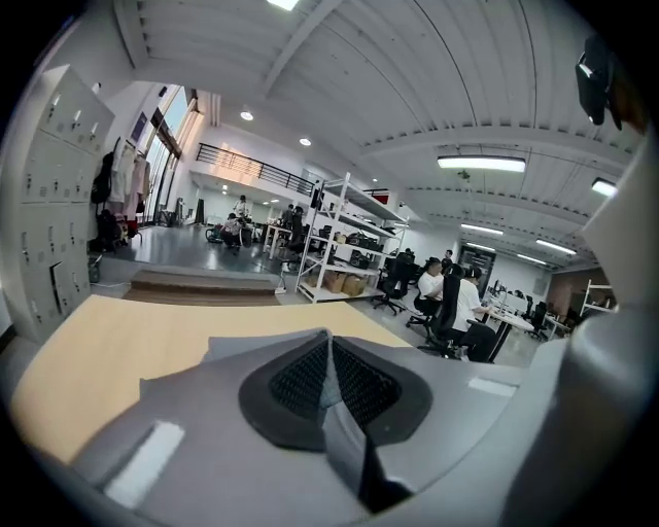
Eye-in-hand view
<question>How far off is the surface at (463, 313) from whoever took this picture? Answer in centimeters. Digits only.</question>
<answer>128.3</answer>
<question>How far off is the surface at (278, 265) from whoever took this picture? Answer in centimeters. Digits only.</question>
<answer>303.4</answer>
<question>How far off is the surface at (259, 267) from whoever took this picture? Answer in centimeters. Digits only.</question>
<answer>260.4</answer>
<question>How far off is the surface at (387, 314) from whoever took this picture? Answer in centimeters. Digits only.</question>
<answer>264.7</answer>
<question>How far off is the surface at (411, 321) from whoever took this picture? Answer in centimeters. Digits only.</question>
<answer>231.0</answer>
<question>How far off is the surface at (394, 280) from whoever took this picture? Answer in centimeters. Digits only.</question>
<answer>261.6</answer>
